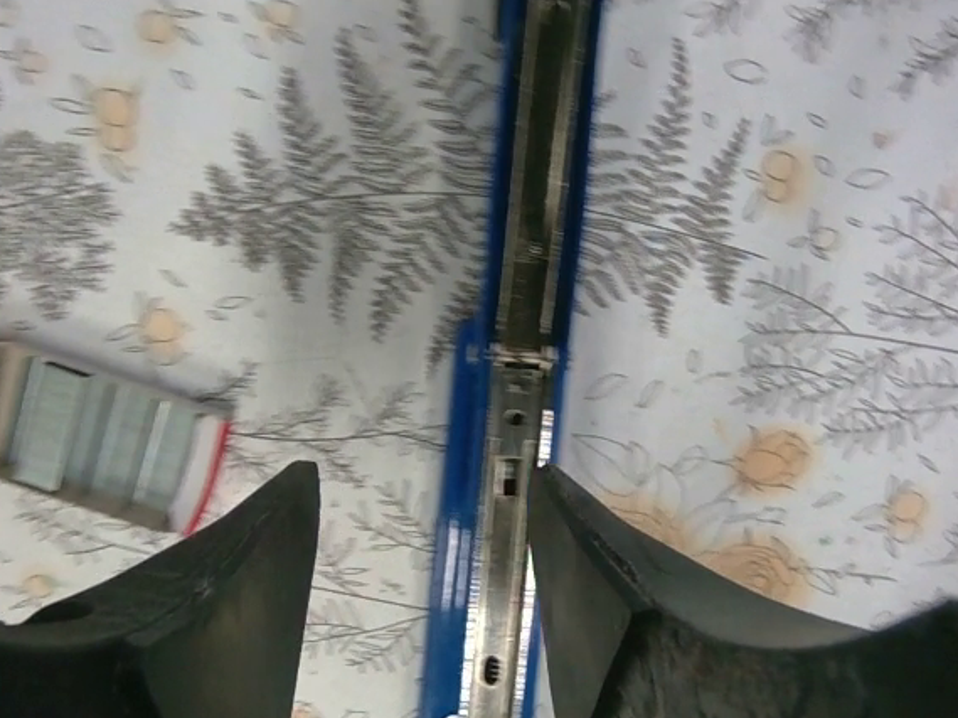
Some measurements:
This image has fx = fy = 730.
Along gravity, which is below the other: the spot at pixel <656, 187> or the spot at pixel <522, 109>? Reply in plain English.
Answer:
The spot at pixel <656, 187> is lower.
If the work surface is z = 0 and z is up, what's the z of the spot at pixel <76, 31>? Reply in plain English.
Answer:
It's 0.0 in up.
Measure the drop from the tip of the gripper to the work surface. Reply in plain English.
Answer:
I'd estimate 2.5 in.
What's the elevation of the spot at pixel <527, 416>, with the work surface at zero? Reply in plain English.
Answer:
It's 1.1 in up.
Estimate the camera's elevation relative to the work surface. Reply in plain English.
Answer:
It's 8.1 in up.
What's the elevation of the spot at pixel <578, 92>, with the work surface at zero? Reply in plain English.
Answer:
Its height is 1.1 in.
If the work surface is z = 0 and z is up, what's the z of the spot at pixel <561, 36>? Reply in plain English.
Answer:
Its height is 1.1 in.
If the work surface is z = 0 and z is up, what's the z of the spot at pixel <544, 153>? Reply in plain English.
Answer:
It's 1.1 in up.
